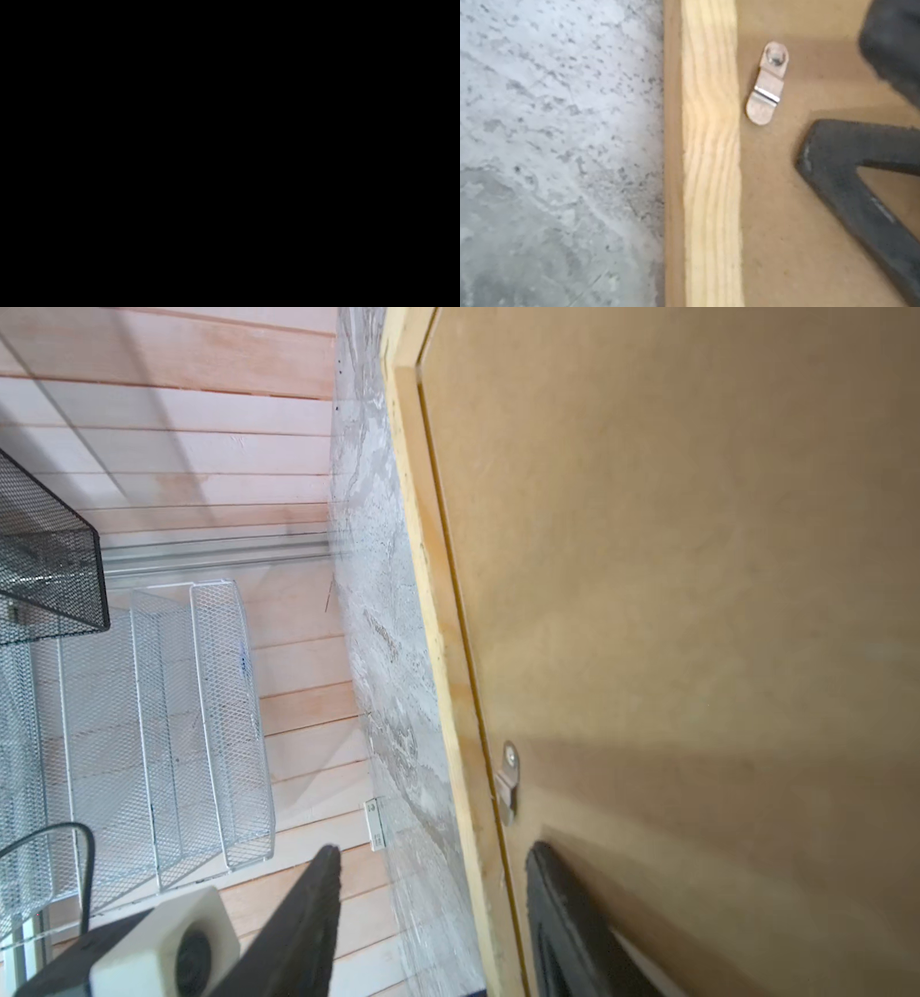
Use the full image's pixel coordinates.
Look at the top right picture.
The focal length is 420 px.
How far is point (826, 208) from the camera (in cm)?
11.7
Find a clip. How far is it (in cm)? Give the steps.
Pixel: (769, 83)
Endpoints: (756, 124), (781, 45)
Span in pixels = sqrt((781 - 756)^2 + (124 - 45)^2) = 83 px
Physical span ≈ 2.3 cm
Depth = focal length * physical span / span in pixels = 420 * 2.3 / 83 = 11.6 cm
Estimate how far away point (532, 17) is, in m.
0.107
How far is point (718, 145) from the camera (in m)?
0.096
